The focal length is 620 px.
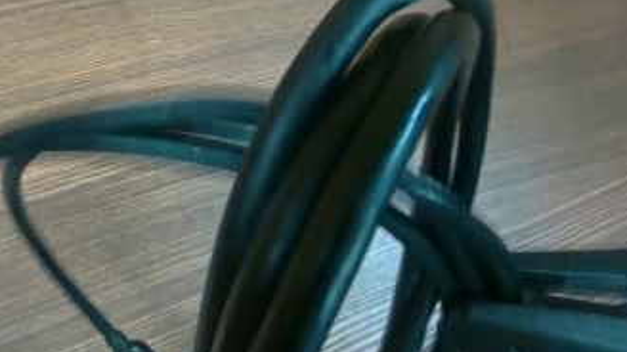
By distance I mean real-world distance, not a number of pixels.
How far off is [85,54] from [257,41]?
114 mm

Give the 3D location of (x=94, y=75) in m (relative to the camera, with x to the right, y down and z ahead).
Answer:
(-0.126, -0.058, 0.341)

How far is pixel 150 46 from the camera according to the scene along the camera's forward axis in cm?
36.3

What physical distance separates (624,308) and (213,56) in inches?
11.28

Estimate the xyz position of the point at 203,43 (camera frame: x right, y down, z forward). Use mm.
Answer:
(-69, -83, 383)

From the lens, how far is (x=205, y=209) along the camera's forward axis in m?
0.359

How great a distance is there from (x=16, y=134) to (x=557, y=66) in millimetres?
436

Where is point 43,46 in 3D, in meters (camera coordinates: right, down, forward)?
(-0.152, -0.073, 0.329)

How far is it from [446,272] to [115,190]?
23.5 centimetres

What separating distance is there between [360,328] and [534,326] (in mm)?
266

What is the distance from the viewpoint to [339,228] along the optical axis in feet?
0.242

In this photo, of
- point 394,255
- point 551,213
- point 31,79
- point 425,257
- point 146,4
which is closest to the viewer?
point 425,257

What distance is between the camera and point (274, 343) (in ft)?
0.239

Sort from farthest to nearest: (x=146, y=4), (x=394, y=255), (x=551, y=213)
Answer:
(x=551, y=213) → (x=394, y=255) → (x=146, y=4)

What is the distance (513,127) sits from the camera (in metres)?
0.508

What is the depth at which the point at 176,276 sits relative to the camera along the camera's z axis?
342 millimetres

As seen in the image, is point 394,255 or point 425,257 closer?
point 425,257

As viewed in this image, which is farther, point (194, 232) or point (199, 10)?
point (199, 10)

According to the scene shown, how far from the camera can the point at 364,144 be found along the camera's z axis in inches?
3.03

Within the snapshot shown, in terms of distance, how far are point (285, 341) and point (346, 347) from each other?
329 mm

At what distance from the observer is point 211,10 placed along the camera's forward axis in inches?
15.39

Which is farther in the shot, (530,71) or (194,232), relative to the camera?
(530,71)

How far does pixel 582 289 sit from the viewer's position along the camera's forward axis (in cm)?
14.8
